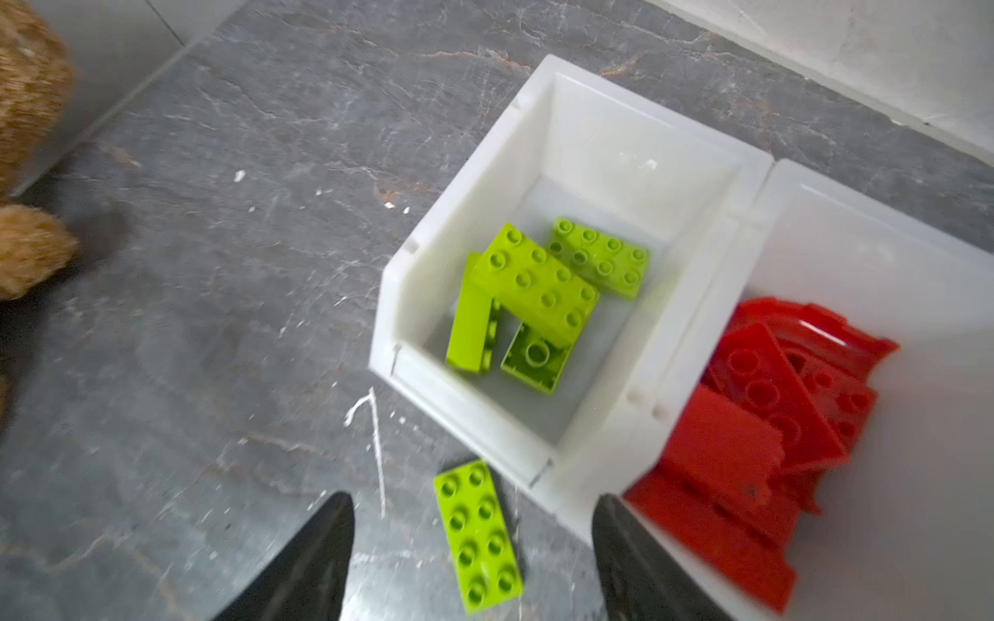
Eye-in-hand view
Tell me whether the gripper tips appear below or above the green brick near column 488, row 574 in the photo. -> above
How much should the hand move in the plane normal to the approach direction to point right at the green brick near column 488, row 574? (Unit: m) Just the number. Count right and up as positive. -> 0.007, -0.111
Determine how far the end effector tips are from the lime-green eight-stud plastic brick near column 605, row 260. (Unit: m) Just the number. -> 0.170
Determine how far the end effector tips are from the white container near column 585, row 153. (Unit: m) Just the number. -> 0.195
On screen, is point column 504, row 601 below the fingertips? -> yes
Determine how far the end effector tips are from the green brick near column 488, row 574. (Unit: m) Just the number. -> 0.119
